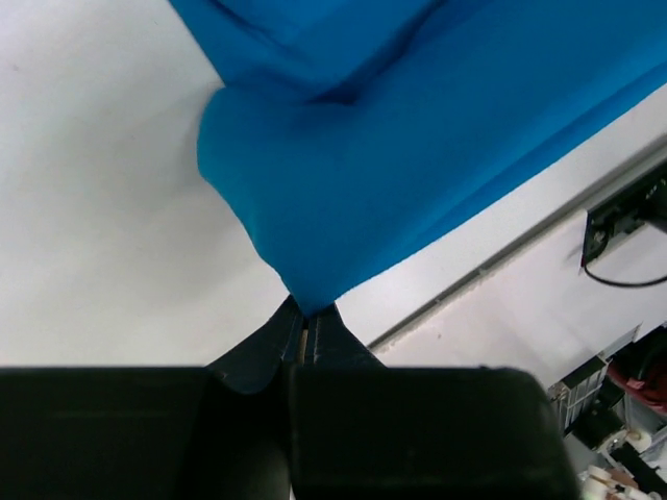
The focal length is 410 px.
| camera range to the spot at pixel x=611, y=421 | 97.0 centimeters. |
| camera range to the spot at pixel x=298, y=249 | 12.6 centimeters. |
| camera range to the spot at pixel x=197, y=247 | 27.4 centimeters. |
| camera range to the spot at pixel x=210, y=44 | 20.2 centimeters. |
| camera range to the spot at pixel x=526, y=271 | 48.0 centimeters. |
